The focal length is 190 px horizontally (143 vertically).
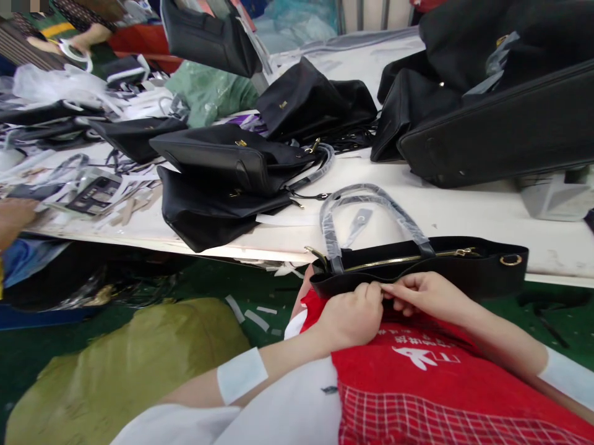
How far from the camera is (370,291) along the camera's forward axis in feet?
0.911

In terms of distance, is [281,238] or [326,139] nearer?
[281,238]

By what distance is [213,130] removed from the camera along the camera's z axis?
22.29 inches

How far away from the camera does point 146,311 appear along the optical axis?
0.917 metres

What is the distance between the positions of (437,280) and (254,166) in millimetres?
429

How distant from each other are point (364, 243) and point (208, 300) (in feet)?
3.366

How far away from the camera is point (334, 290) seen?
0.316m

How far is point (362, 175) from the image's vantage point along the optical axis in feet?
1.614

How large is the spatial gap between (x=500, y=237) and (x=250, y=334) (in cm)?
118.6

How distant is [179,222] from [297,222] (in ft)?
0.753

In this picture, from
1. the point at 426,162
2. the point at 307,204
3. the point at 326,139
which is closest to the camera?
the point at 426,162

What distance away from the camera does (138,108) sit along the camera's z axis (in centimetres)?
113.5

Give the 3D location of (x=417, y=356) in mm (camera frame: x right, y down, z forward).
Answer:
(134, 197, 198)

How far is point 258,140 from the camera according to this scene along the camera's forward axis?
24.43 inches

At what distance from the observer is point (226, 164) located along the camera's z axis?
0.448 meters

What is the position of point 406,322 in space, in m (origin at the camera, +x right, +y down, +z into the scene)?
(0.192, 0.233, 0.315)

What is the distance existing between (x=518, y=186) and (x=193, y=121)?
1138mm

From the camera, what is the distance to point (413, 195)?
417mm

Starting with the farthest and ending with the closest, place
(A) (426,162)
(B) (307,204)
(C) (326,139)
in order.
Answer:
1. (C) (326,139)
2. (B) (307,204)
3. (A) (426,162)

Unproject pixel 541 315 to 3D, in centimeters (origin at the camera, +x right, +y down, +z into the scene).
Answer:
(109.7, 55.6, 72.8)

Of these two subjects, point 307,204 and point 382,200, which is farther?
point 307,204

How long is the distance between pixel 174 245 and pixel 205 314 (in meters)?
0.550
